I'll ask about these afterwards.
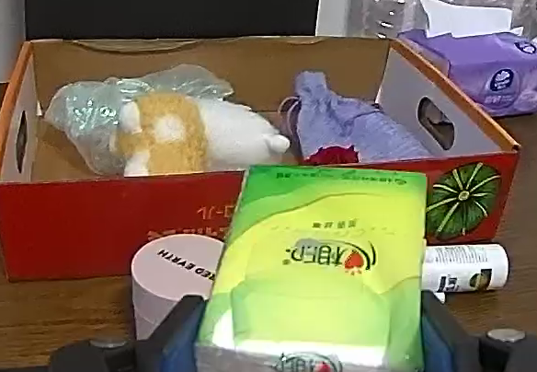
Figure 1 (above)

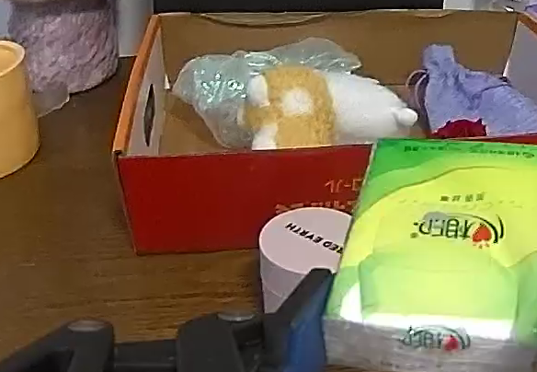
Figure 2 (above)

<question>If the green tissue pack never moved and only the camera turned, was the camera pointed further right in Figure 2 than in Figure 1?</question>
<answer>no</answer>
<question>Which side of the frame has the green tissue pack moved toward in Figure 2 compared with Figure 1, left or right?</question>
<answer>right</answer>
